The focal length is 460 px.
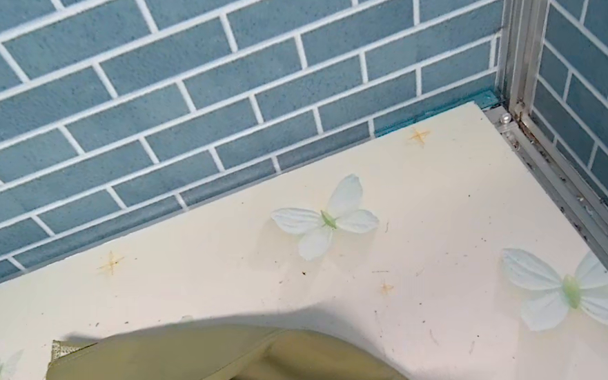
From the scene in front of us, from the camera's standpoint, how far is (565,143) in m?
0.548

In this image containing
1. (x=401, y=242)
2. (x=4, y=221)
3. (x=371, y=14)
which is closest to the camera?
(x=401, y=242)

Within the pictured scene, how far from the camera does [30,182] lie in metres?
0.533

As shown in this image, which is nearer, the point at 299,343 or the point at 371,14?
the point at 299,343

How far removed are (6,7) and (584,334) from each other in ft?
1.776

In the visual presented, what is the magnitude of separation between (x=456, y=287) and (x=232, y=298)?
0.722 feet

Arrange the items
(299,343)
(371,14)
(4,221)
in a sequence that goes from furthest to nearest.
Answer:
(4,221), (371,14), (299,343)

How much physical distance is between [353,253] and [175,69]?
245 mm

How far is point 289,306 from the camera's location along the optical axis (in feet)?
1.465

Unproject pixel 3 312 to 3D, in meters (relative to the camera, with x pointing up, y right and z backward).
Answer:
(-0.135, -0.342, -0.533)

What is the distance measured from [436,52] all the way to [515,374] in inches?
13.75

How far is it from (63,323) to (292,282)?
0.257 meters

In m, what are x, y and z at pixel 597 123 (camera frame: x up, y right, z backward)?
(0.060, 0.300, -0.484)

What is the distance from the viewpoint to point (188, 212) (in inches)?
22.38

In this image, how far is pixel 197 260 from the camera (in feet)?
1.687

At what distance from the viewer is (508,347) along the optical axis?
14.49 inches

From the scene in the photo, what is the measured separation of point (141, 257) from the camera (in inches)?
21.18

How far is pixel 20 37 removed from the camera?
448 mm

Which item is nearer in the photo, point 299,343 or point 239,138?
point 299,343

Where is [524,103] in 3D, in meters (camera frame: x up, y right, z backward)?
(0.094, 0.273, -0.590)

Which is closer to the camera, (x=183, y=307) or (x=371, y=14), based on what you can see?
(x=183, y=307)

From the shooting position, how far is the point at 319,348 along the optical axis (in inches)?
14.96

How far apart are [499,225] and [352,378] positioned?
207 mm
